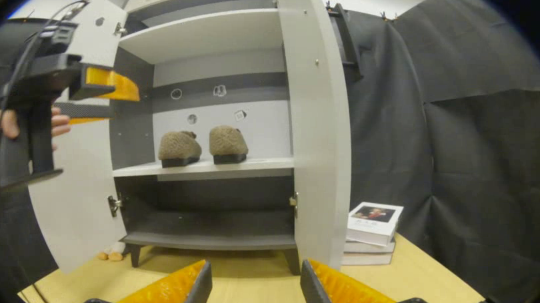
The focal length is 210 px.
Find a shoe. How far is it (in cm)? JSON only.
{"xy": [228, 146], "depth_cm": 41.5}
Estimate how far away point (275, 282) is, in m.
0.446
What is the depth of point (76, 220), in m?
0.324
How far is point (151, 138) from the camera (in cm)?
70.2
